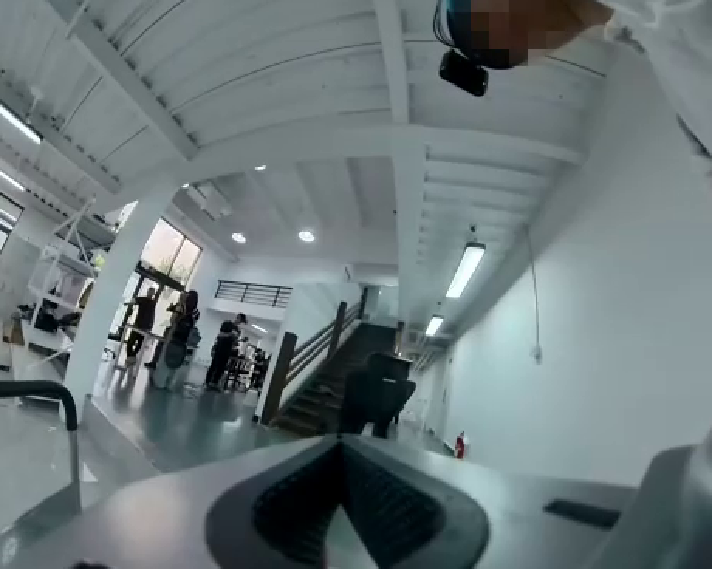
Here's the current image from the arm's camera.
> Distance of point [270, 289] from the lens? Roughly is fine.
Around 631 centimetres
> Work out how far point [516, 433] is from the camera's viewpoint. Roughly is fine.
Around 146 centimetres
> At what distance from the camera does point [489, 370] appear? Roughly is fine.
Around 243 centimetres
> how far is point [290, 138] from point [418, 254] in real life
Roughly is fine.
Around 198 centimetres
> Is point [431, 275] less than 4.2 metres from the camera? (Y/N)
Y
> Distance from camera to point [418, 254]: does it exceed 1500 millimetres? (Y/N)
Y
